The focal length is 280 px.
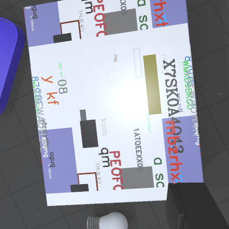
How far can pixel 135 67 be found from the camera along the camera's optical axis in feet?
0.96

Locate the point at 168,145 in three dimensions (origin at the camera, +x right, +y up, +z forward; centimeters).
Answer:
(5.6, -3.2, 29.2)

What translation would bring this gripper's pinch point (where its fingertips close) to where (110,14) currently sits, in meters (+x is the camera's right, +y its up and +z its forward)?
(0.010, 0.139, 0.177)

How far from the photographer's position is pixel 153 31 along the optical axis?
28.8cm

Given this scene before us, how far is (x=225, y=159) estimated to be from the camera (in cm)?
35.7

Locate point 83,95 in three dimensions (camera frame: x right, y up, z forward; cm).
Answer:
(-3.4, 2.0, 30.0)

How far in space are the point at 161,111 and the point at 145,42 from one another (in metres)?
0.07

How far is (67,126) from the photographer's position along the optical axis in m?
0.30

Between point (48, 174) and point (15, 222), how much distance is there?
143 millimetres

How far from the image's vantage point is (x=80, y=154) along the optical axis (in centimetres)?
30.4

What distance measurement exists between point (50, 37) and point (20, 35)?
0.09 meters

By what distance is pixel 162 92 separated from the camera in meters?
0.29

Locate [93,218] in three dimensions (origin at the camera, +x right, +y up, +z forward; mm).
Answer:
(-27, -137, 366)

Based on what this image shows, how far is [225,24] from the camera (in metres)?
0.35

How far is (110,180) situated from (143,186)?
0.115 feet

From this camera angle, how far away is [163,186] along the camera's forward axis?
295 mm

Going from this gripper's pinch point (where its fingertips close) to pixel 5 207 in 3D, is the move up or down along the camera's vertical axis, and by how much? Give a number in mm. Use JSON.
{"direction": "down", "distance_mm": 101}

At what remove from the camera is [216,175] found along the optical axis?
0.36m

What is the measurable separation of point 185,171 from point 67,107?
14.2cm

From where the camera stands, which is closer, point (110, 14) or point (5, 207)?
point (110, 14)
